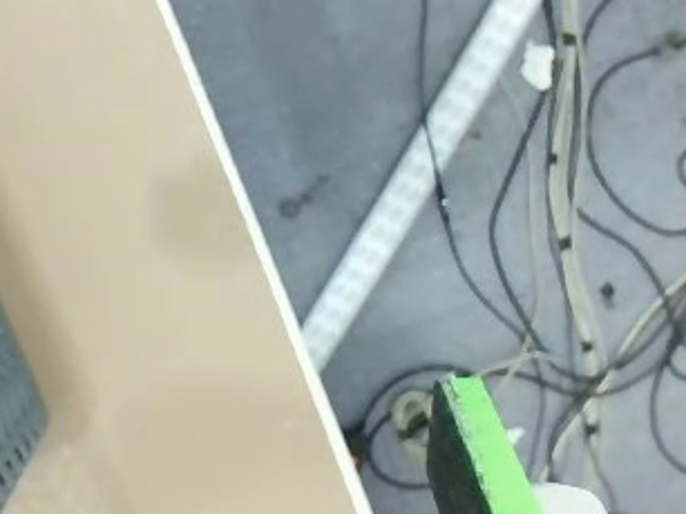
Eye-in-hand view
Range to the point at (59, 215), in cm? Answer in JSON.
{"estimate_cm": 33.1}
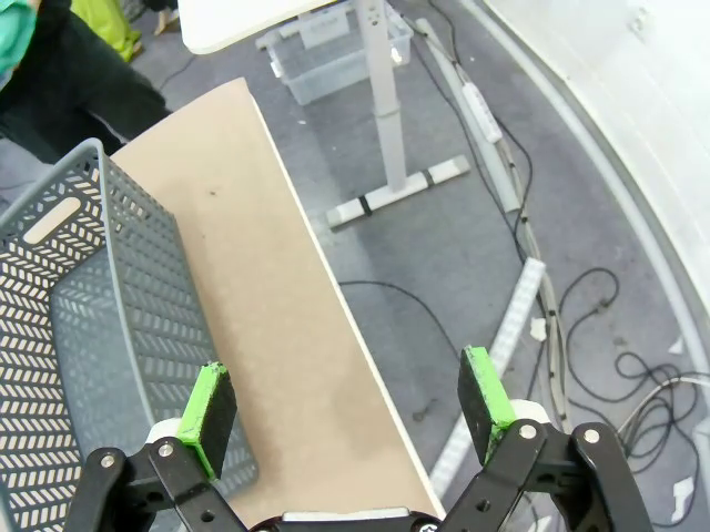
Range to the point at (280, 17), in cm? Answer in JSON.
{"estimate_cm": 45.9}
